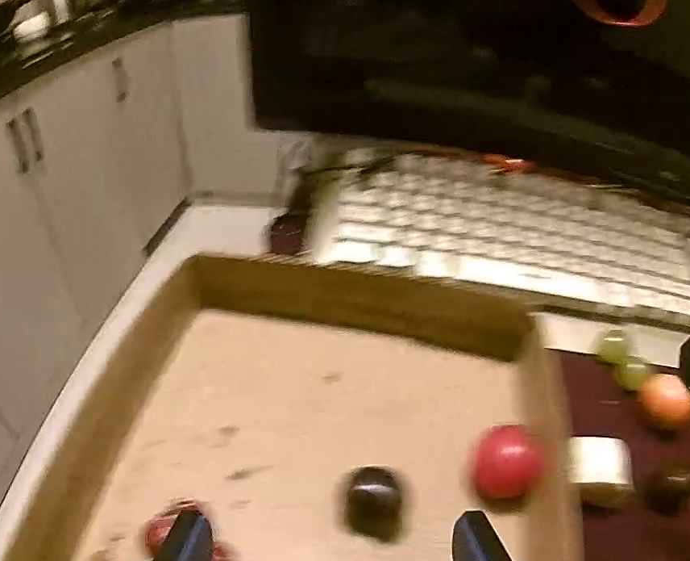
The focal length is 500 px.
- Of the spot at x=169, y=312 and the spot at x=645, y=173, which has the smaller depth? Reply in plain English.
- Checking the spot at x=169, y=312 against the spot at x=645, y=173, the one with less depth is the spot at x=169, y=312.
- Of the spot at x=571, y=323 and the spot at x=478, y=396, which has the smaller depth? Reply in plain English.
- Checking the spot at x=571, y=323 against the spot at x=478, y=396, the one with less depth is the spot at x=478, y=396.
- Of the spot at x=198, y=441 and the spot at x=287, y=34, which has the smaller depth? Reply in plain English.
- Checking the spot at x=198, y=441 against the spot at x=287, y=34, the one with less depth is the spot at x=198, y=441.
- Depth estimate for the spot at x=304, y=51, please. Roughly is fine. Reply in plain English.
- The camera depth at the spot at x=304, y=51 is 351mm.
